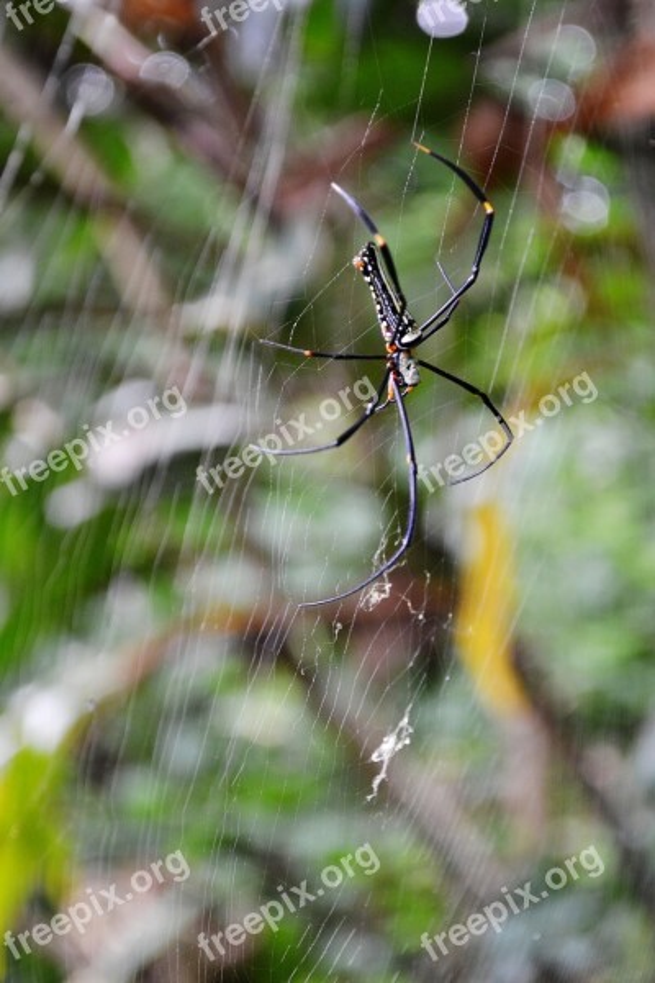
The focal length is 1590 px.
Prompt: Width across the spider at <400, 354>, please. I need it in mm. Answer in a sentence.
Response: To fit around the spider at <400, 354>, the fingers should spread 82 mm.

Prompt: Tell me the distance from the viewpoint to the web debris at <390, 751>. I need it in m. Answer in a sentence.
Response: The web debris at <390, 751> has a depth from the camera of 0.594 m.

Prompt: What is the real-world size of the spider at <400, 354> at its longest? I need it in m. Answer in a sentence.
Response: The actual length of the spider at <400, 354> is close to 0.155 m.

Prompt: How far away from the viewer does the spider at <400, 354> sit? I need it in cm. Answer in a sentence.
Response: The camera sees the spider at <400, 354> at a depth of 56.2 cm.

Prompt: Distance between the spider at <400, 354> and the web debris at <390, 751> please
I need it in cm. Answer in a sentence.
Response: The straight-line distance between the spider at <400, 354> and the web debris at <390, 751> is 14.9 cm.

